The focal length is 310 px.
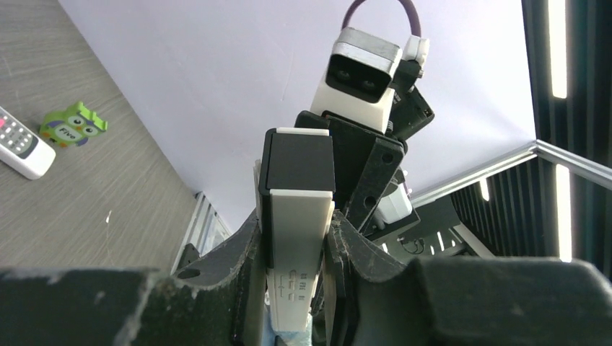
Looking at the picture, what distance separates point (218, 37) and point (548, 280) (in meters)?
0.755

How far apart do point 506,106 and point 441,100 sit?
0.195 meters

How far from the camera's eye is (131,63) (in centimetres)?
68.1

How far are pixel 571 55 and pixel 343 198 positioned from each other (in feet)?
8.589

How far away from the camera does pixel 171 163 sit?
2.449 feet

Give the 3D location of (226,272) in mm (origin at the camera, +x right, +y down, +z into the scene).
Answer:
(-18, 22, 70)

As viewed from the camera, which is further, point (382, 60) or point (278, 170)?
point (382, 60)

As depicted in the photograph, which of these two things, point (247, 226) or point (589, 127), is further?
point (589, 127)

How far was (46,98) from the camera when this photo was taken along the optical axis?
0.457 m

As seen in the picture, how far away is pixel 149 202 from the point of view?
595mm

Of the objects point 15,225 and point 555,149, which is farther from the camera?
point 555,149

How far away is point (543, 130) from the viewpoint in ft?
8.274

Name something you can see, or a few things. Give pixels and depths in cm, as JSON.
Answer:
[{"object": "remote", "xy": [297, 217], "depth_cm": 9.8}, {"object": "green owl toy", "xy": [72, 126], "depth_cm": 42.4}]

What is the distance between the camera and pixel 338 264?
3.26 inches

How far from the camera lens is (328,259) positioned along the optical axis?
104 mm

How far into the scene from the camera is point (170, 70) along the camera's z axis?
698 millimetres

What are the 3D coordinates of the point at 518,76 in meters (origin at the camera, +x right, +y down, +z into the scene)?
(0.561, -0.258, 0.814)

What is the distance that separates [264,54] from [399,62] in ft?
1.869
